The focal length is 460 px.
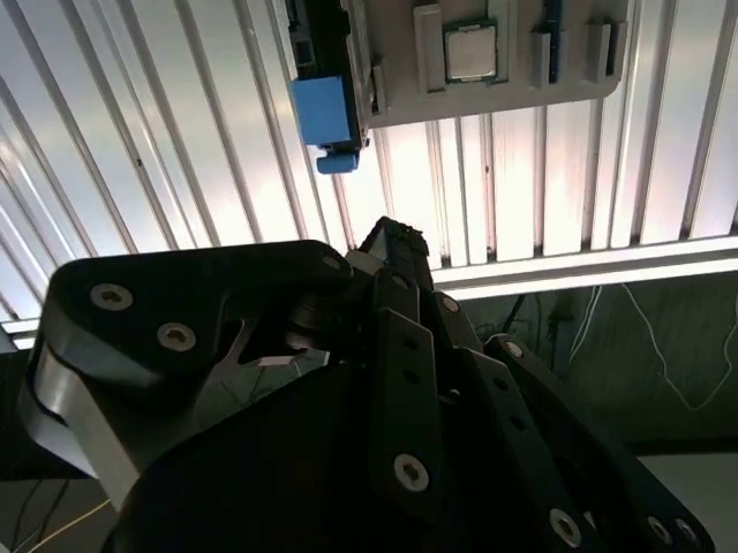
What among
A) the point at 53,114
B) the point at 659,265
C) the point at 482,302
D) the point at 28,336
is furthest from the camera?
the point at 482,302

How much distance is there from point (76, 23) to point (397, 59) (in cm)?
23.0

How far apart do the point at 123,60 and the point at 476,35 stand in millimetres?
253

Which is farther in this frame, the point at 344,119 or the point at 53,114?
the point at 53,114

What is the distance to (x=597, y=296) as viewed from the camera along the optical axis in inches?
55.03

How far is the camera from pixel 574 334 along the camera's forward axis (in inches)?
58.15

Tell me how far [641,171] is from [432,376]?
353 millimetres

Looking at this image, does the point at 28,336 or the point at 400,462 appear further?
the point at 28,336

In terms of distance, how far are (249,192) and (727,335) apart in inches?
65.89

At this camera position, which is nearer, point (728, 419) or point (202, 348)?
point (202, 348)

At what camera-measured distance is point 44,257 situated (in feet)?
1.406

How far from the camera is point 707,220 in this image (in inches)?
14.77

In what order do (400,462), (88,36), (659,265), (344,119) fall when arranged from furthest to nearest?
1. (659,265)
2. (88,36)
3. (344,119)
4. (400,462)

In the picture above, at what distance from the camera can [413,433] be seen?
0.234 ft

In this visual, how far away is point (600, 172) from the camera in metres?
0.358

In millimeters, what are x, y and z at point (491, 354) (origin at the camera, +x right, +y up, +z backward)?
(32, -21, -118)

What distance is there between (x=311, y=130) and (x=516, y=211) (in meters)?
0.238

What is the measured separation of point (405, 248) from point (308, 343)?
0.058m

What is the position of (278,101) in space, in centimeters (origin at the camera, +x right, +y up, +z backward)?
(-6.6, 13.0, -34.3)

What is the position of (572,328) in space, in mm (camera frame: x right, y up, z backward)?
(660, -175, -1464)

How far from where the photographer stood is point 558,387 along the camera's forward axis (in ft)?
0.358

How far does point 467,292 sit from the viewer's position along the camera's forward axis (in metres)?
0.422

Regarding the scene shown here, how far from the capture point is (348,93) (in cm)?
18.7
